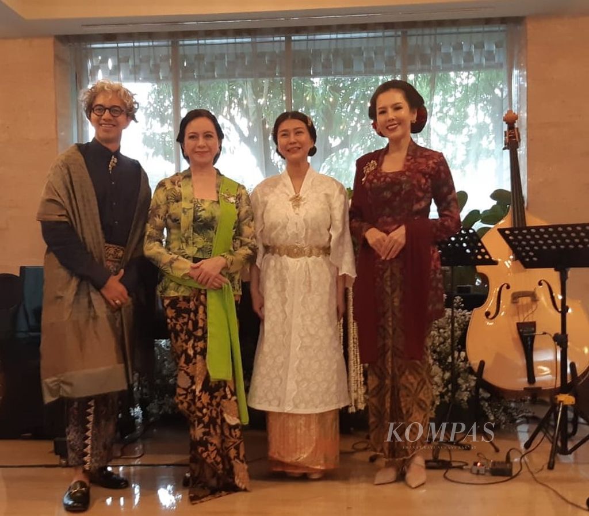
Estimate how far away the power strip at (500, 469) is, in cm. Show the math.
Endpoints: (488, 468), (512, 468)
True size: about 10.1 cm
Apparent size = 512 - 488 = 24 px
Focal length: about 610 px
Depth = focal length * true size / apparent size = 610 * 10.1 / 24 = 256.7 cm
